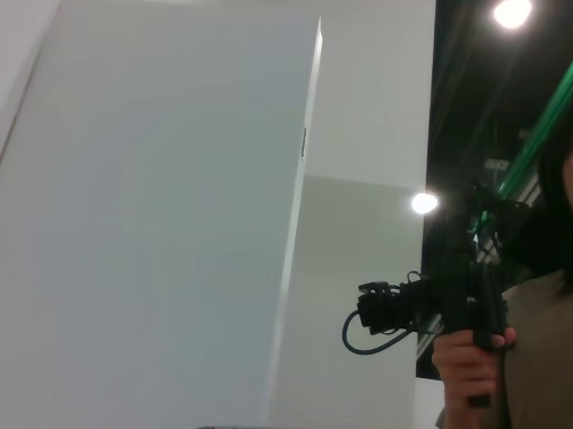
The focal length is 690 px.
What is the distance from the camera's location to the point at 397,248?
1.715 metres

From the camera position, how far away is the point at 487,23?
141.10 inches

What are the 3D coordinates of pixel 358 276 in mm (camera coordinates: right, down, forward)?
(175, 149, 1664)

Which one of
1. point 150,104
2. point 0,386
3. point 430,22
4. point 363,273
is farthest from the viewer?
point 430,22

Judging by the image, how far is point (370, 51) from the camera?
2.121 metres

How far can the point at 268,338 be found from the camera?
2.556ft

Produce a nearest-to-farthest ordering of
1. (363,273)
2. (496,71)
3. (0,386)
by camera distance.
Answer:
(0,386) → (363,273) → (496,71)

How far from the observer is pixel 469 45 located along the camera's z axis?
3.759m

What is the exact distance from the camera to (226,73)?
961mm

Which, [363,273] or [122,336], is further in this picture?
[363,273]

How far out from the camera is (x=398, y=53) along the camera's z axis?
212.3cm

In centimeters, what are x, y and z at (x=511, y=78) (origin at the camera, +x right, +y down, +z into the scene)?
(118.6, -71.9, 374.4)

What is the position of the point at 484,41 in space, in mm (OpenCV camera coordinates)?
(1023, -899, 3677)

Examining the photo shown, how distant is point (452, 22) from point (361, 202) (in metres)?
2.263

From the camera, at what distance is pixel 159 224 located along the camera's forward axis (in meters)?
0.844

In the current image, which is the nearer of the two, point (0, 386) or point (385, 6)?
point (0, 386)

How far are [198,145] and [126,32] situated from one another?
23.3 centimetres

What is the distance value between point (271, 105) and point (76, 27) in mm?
322

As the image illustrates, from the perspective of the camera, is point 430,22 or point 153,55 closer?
point 153,55

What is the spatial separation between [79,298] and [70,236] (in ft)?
0.276

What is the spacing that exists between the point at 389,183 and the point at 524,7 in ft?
5.792

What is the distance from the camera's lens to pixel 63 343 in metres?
0.770

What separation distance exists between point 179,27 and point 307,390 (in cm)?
84.3
